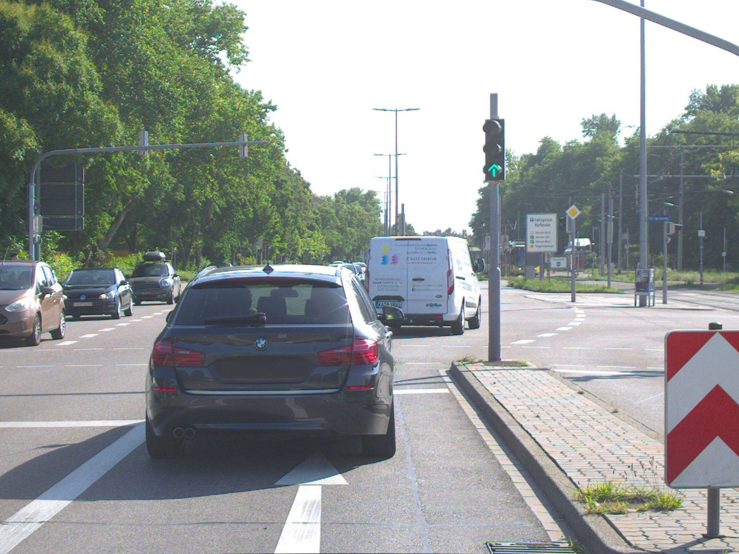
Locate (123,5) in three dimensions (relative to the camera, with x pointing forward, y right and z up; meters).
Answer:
(63.71, -9.96, 10.89)

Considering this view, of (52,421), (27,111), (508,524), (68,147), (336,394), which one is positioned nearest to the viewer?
(508,524)

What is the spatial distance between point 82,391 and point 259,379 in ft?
26.4

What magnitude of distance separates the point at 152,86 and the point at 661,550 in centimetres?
5767

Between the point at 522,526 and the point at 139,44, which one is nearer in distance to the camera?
the point at 522,526

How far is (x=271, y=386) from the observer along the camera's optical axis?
1073cm

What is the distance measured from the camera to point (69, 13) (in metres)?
57.7

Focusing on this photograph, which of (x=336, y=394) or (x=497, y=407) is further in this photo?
(x=497, y=407)

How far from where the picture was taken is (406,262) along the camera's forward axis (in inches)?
1205

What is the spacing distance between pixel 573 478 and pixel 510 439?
2.97 metres

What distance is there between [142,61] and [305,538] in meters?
56.0

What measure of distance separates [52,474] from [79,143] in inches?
1924

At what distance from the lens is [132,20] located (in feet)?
207

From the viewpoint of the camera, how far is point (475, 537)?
28.1ft

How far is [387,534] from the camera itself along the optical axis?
8.68 meters

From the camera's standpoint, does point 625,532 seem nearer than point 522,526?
Yes

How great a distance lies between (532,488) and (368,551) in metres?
2.54

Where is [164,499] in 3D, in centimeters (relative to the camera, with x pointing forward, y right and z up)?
(1000, -130, -140)

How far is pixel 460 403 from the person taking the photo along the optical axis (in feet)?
53.9

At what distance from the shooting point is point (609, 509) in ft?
28.6

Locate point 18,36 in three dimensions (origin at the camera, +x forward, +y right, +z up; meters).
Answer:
(55.65, -12.41, 8.45)

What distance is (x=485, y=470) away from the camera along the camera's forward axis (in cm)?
1131

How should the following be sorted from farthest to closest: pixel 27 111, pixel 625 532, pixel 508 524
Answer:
pixel 27 111, pixel 508 524, pixel 625 532
